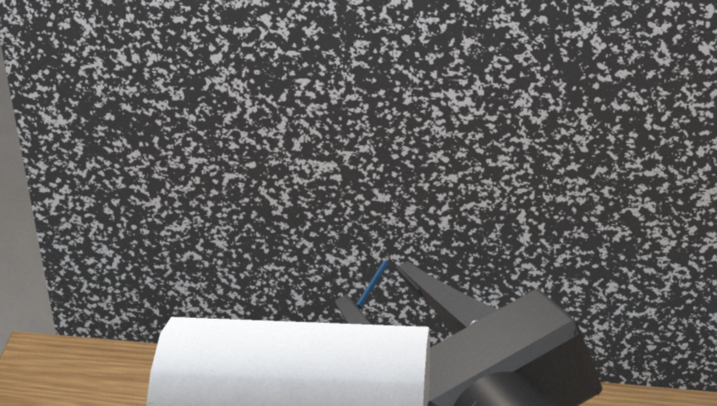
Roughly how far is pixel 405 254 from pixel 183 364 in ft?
2.368

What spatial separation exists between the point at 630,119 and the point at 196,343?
0.658 meters

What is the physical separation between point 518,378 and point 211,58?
1.638 ft

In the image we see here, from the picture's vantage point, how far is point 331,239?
3.693 feet

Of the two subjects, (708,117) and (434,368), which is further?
(708,117)

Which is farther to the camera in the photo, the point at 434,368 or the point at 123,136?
the point at 123,136

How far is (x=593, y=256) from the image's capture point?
3.608 feet

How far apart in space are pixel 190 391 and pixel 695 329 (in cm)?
78.3

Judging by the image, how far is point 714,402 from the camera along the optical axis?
1024 millimetres

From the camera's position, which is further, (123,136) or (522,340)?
(123,136)

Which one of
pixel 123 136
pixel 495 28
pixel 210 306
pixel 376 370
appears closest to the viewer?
pixel 376 370

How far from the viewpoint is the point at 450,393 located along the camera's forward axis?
607 millimetres

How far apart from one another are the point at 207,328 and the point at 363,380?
0.048 m

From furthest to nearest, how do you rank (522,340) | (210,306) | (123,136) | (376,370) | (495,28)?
(210,306), (123,136), (495,28), (522,340), (376,370)

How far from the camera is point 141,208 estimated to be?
1.134 metres

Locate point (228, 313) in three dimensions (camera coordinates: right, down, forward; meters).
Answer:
(-0.100, 0.085, 1.186)

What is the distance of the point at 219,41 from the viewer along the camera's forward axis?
1.034m

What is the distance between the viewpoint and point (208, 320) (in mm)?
428

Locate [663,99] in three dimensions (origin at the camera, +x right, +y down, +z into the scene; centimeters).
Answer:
(20.0, -6.8, 101.1)

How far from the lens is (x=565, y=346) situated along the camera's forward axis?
61.4 cm

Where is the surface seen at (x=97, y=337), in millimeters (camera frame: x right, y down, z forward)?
(-207, 106, 1222)

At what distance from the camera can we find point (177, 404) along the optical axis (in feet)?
1.313

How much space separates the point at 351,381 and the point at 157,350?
2.09 inches
